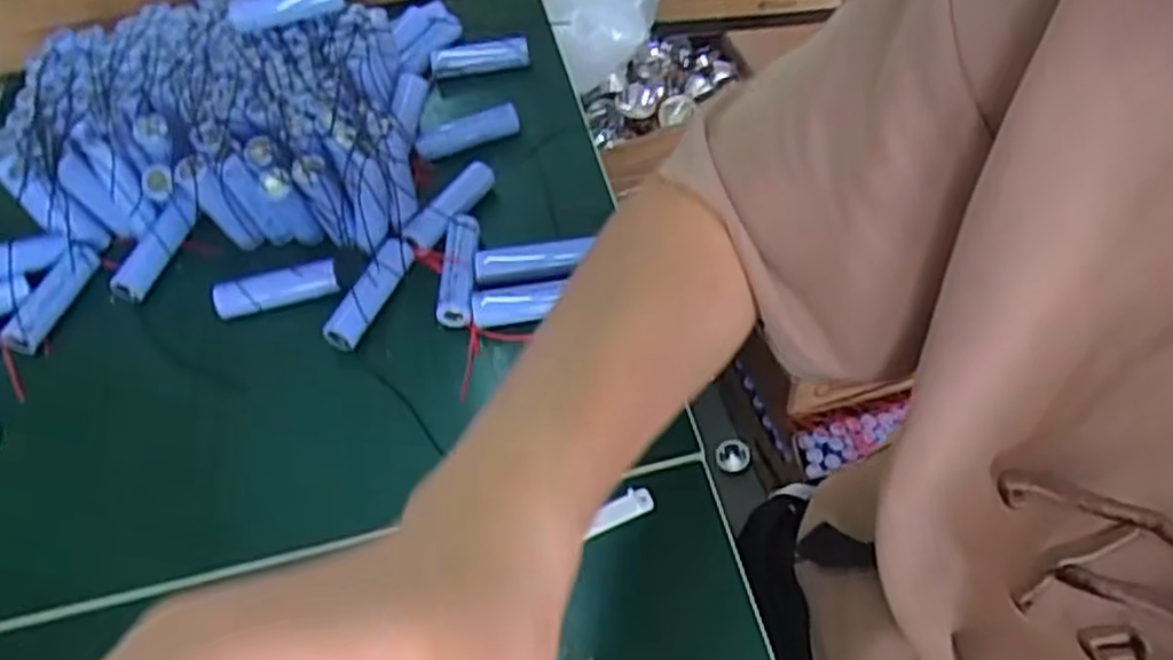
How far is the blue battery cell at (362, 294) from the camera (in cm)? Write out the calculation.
Edge pixels: (405, 240), (332, 347)
Real size: about 6.4 cm
Size in pixels = sqrt((405 - 332)^2 + (347 - 240)^2) = 130 px
Focal length: about 870 px
Depth = focal length * real size / size in pixels = 870 * 6.4 / 130 = 42.8 cm
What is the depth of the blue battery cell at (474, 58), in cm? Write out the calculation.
Edge pixels: (430, 65), (529, 51)
Real size: about 6.7 cm
Size in pixels = sqrt((529 - 430)^2 + (65 - 51)^2) = 100 px
Depth = focal length * real size / size in pixels = 870 * 6.7 / 100 = 58.3 cm
